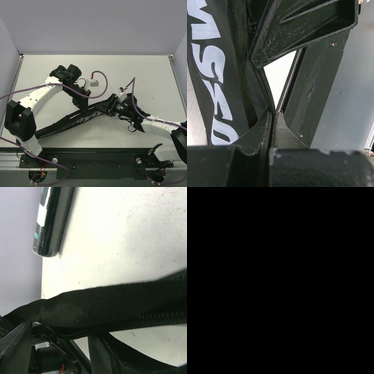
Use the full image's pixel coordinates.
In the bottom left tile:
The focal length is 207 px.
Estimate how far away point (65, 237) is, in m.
0.496
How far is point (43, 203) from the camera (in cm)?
44.0
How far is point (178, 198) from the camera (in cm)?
21.1
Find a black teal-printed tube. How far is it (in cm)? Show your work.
Location: (52, 220)
Opposite edges: (37, 218), (66, 222)
Span in pixels = √((66 - 37)² + (222 - 218)²) = 29 px
True span ≈ 6.5 cm
Depth = focal length × true span / span in pixels = 207 × 6.5 / 29 = 46.4 cm
